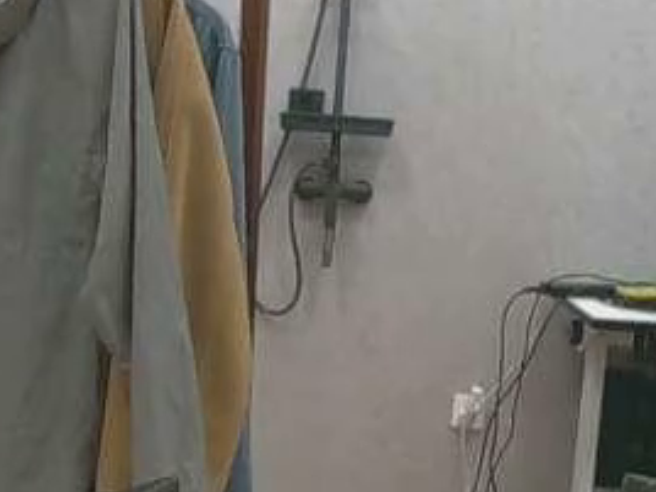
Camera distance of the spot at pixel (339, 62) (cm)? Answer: 233.4 cm
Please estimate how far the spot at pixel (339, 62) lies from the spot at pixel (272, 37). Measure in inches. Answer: 7.2 in
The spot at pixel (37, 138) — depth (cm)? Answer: 95.8 cm
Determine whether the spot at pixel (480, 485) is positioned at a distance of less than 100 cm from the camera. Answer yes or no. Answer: no
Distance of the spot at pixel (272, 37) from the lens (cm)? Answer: 238.7 cm
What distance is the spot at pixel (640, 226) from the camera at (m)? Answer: 2.396 m
